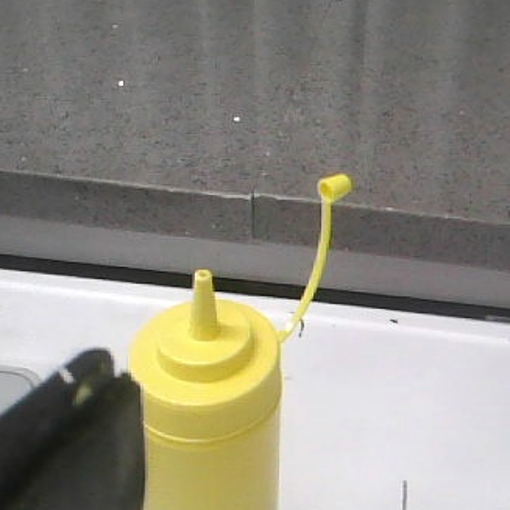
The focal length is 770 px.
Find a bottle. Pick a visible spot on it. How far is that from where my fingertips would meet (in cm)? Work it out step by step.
Where the fingertips would meet: at (375, 398), depth ≈ 11.7 cm
Bottle: at (206, 357), depth ≈ 29.0 cm
Forward = object depth − fingertip depth = 29.0 − 11.7 = 17.3 cm
Right of the fingertips ≈ -5.9 cm
Down from the fingertips ≈ 3.2 cm
Total distance = √(forward² + right² + down²) = √(17.3² + (-5.9)² + 3.2²) = 18.6 cm
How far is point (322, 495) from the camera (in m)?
0.440
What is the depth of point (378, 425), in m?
0.485
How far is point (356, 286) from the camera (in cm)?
57.6
